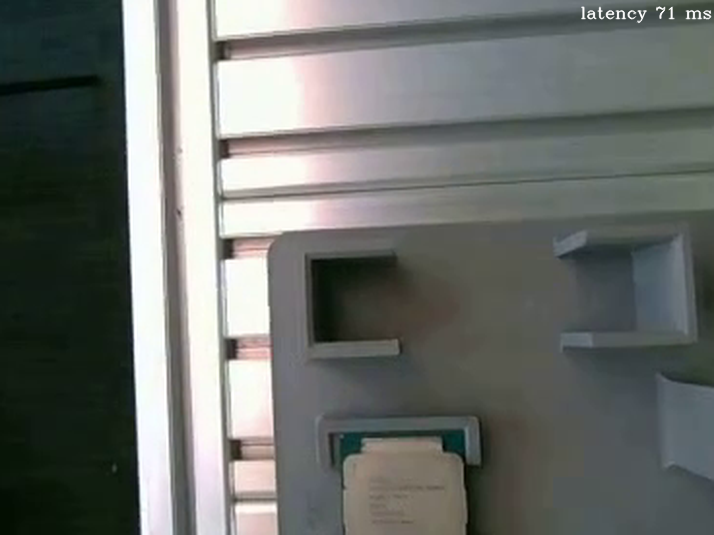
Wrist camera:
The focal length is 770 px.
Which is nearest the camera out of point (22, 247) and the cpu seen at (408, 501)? The cpu seen at (408, 501).
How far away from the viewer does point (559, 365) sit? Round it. Close to 29 cm.
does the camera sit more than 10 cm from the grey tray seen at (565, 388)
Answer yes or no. Yes.
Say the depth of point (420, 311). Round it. Close to 29 cm.
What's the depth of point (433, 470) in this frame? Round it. Roughly 27 cm from the viewpoint.
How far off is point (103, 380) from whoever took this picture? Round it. 113 cm.
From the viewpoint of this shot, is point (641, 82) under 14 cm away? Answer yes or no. No.
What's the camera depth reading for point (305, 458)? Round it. Somewhere near 29 cm.
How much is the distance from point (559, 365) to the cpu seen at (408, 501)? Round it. Estimated: 8 cm.
